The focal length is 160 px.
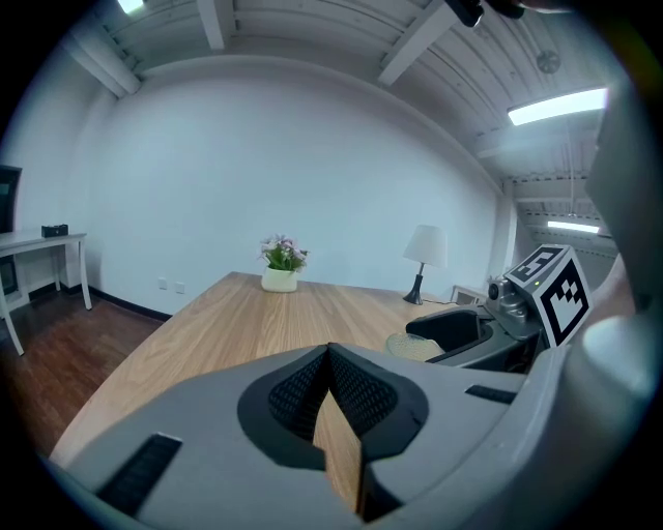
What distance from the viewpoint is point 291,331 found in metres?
0.313

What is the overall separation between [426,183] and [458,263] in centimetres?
115.8

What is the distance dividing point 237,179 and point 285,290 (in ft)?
3.385

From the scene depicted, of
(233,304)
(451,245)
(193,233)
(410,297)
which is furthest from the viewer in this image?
(451,245)

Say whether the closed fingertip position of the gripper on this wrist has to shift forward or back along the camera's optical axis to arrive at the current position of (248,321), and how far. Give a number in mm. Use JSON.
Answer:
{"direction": "forward", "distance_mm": 198}

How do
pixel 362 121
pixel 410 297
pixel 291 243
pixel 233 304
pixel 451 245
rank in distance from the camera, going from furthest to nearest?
1. pixel 451 245
2. pixel 362 121
3. pixel 410 297
4. pixel 291 243
5. pixel 233 304

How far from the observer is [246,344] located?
239 mm

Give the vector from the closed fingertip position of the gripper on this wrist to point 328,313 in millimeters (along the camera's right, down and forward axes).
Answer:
(-15, 93, 331)

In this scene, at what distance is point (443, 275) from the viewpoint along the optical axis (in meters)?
1.724

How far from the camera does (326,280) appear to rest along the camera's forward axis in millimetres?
1342

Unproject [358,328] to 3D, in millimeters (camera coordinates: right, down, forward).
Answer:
(71, 168, 379)

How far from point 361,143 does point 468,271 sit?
225.0 centimetres

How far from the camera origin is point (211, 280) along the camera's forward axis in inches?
42.77

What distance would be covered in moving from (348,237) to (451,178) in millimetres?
1568

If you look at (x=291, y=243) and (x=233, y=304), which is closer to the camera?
(x=233, y=304)

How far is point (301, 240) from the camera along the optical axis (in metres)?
1.226

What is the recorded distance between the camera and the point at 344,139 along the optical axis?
3.719ft

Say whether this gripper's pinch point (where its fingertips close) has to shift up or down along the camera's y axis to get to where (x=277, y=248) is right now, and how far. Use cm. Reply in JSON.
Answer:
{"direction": "up", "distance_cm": 9.7}

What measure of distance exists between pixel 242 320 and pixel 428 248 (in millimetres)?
691

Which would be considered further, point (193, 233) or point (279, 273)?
point (193, 233)

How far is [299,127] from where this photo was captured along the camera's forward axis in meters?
1.025

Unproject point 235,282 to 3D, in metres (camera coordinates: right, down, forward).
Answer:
(-0.347, 0.070, 0.517)

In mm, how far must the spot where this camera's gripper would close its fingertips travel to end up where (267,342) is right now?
218

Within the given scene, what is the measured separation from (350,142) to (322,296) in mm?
1321

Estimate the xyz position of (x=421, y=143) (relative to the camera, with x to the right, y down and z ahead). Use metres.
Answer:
(0.976, -1.302, 1.318)

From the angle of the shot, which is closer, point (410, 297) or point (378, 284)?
point (410, 297)

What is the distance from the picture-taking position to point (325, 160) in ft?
3.742
